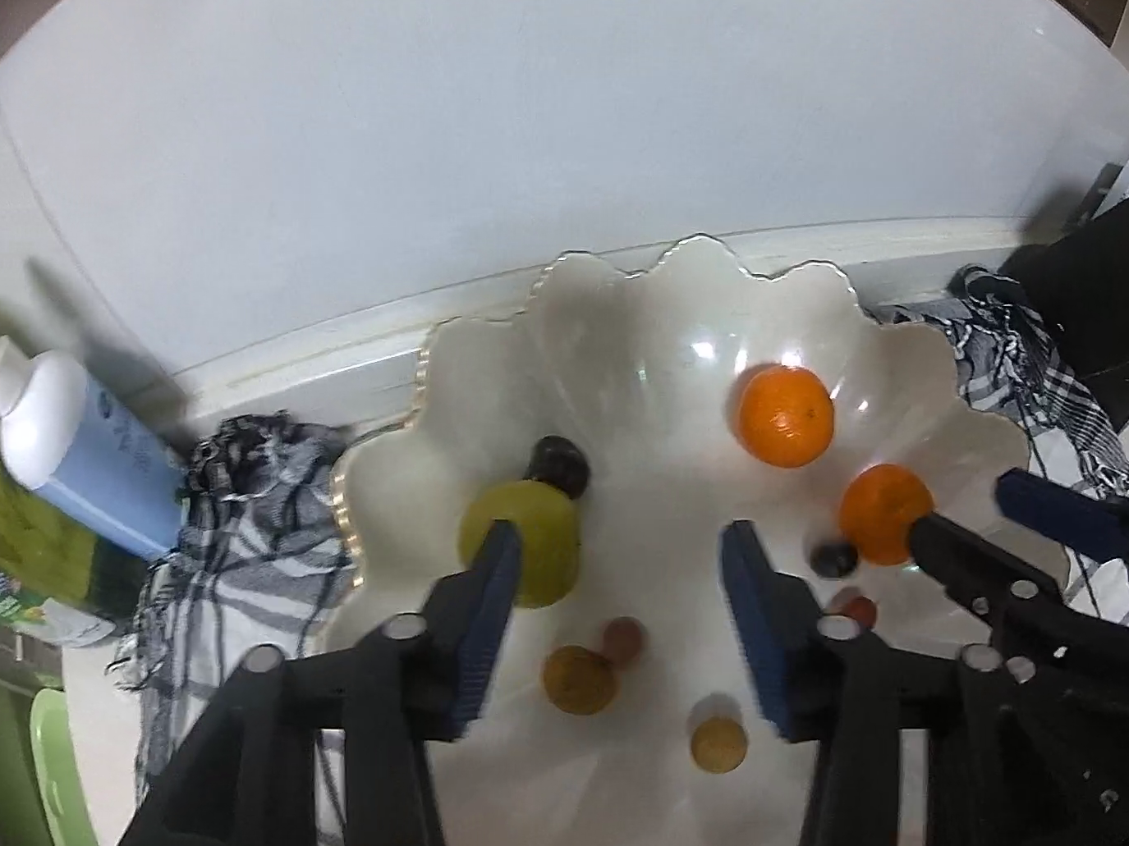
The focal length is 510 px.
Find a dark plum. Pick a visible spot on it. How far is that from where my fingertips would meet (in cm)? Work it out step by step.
Where the fingertips would meet: at (619, 536), depth ≈ 13.1 cm
Dark plum: at (559, 464), depth ≈ 20.5 cm
Ahead = object depth − fingertip depth = 20.5 − 13.1 = 7.4 cm
Right of the fingertips ≈ -2.5 cm
Down from the fingertips ≈ -1.0 cm
Distance = √(ahead² + right² + down²) = √(7.4² + (-2.5)² + (-1.0)²) = 7.9 cm
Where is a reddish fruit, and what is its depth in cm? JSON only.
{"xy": [625, 639], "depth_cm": 18.9}
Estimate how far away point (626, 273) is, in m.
0.221
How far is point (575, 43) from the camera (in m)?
0.139
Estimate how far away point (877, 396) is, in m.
0.224
